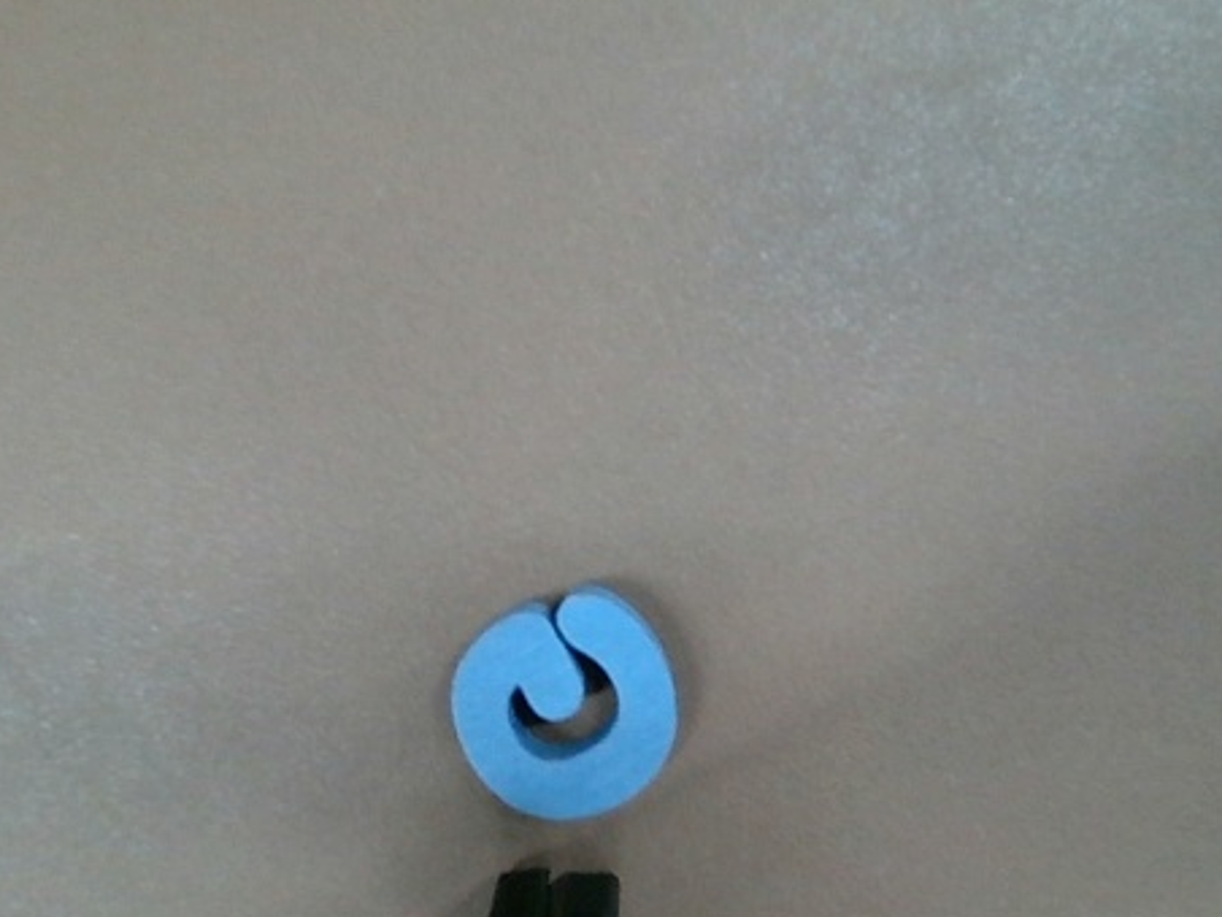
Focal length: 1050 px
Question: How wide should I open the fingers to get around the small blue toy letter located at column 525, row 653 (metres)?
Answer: 0.032

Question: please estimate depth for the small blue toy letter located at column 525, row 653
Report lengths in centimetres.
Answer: 14.9

